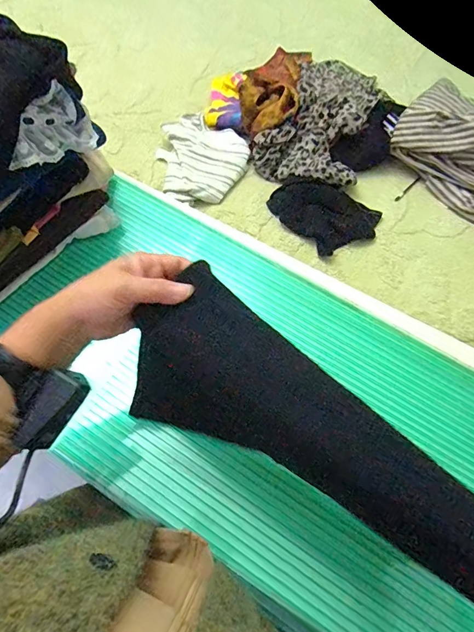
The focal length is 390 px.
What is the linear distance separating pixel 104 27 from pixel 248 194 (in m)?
0.61

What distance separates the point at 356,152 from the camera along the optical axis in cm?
81.0

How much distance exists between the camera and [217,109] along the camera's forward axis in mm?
823

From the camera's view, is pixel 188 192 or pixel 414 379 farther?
pixel 188 192

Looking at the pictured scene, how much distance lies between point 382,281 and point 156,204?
41.6 centimetres

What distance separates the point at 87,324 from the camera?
0.34m

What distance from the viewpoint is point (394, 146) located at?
779 millimetres

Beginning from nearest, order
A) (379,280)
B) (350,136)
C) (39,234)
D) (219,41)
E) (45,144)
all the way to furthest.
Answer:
(45,144)
(39,234)
(379,280)
(350,136)
(219,41)

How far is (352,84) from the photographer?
2.990 ft

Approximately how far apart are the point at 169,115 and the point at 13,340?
71.1 cm

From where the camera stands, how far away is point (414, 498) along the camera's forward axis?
43.9 centimetres

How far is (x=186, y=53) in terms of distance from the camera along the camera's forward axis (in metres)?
0.96

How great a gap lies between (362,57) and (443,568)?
42.59 inches

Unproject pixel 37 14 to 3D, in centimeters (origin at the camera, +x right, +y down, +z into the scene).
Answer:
(-48.3, -73.0, 95.3)

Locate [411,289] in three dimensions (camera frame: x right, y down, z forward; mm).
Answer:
(304, -46, 685)

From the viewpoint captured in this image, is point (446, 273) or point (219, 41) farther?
point (219, 41)

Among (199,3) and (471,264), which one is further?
(199,3)

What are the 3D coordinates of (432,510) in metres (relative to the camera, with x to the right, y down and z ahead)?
(0.211, 0.210, 0.424)

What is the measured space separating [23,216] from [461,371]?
25.39 inches

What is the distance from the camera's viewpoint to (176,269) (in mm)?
369

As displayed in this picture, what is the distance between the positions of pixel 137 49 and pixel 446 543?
113.1 centimetres

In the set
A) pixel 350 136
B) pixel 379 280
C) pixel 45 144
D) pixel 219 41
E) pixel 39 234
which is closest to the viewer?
pixel 45 144

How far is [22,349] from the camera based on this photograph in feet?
1.11
